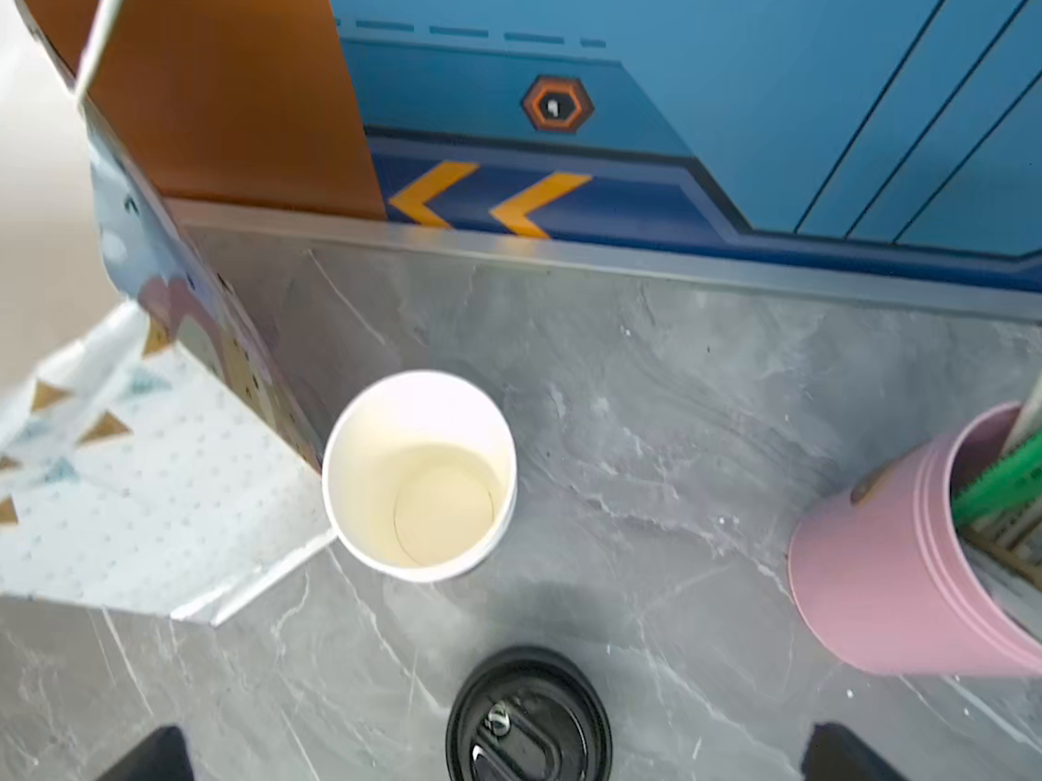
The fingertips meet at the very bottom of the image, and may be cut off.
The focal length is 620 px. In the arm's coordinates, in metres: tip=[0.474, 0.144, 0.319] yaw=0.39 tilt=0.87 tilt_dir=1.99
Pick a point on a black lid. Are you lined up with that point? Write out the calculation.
Black lid: at (526, 715)
Where the gripper would land if lowered straight down: (514, 709)
Offset right in the image ≈ 0.006 m
Offset up in the image ≈ -0.003 m
Image right, in the arm's axes = (cos(yaw), sin(yaw)) = (cos(0.39), sin(0.39)) = (0.925, 0.380)
Image up, in the arm's axes = (-sin(yaw), cos(yaw)) = (-0.380, 0.925)
Move = offset right × image right + offset up × image up = 0.006 × (0.925, 0.380) + (-0.003) × (-0.380, 0.925) = (0.007, 0.000) m
New position = tip + move = (0.474, 0.144) + (0.007, 0.000) = (0.481, 0.144) m
Distance to move = √(0.007² + 0.000²) = 0.007 m
Lined up (within 0.02 m)? 0.007 < 0.02, so yes
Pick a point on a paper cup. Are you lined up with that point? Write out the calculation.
Paper cup: at (421, 455)
Where the gripper would land if lowered straight down: (514, 709)
Offset right in the image ≈ -0.051 m
Offset up in the image ≈ 0.118 m
Image right, in the arm's axes = (cos(yaw), sin(yaw)) = (cos(0.39), sin(0.39)) = (0.925, 0.380)
Image up, in the arm's axes = (-sin(yaw), cos(yaw)) = (-0.380, 0.925)
Move = offset right × image right + offset up × image up = -0.051 × (0.925, 0.380) + 0.118 × (-0.380, 0.925) = (-0.092, 0.090) m
New position = tip + move = (0.474, 0.144) + (-0.092, 0.090) = (0.382, 0.234) m
Distance to move = √((-0.092)² + 0.090²) = 0.129 m
Lined up (within 0.02 m)? 0.129 ≥ 0.02, so no
